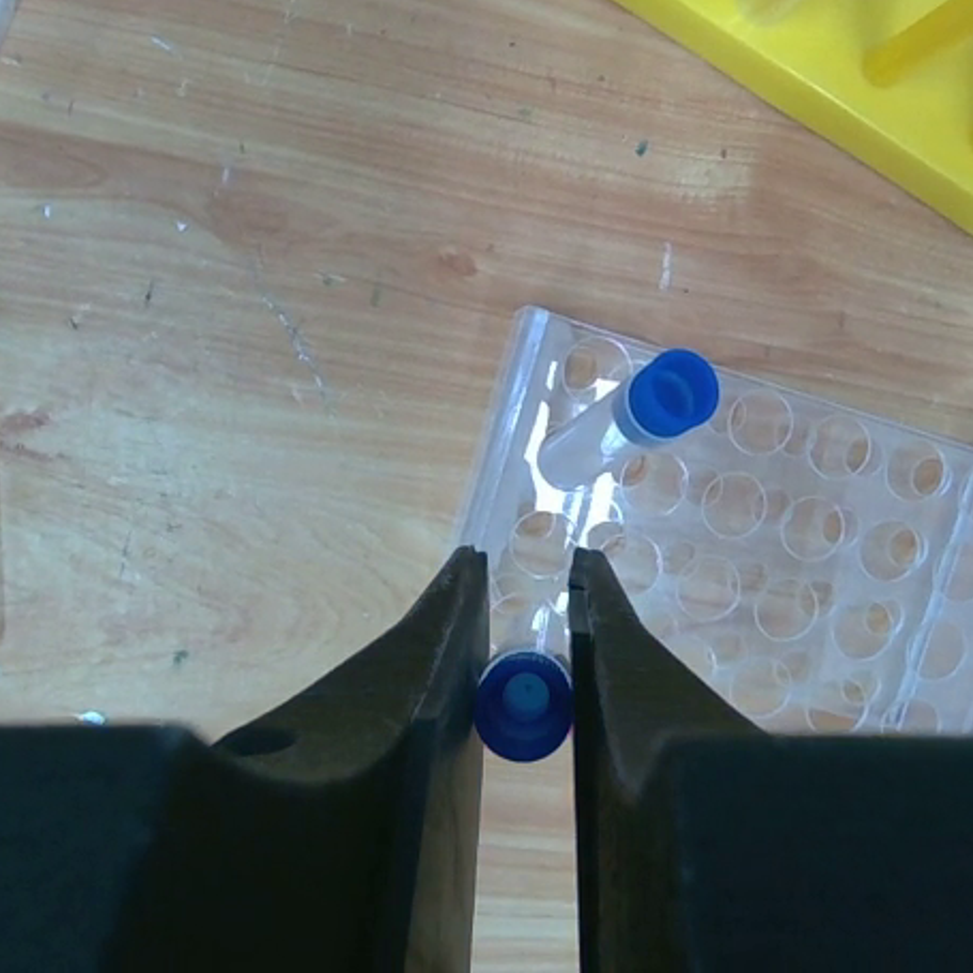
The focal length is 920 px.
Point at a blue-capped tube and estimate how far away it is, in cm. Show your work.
Location: (524, 708)
Edges: (523, 651), (523, 762)
Apparent span = 762 - 651 = 111 px
Physical span ≈ 1.3 cm
Distance = focal length · physical span / apparent span = 920 · 1.3 / 111 = 10.8 cm
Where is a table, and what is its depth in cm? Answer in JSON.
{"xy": [208, 268], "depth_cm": 21.3}
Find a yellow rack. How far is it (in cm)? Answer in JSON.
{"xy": [956, 161], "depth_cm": 21.7}
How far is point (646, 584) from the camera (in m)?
0.234
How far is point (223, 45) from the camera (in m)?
0.208
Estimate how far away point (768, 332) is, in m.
0.231
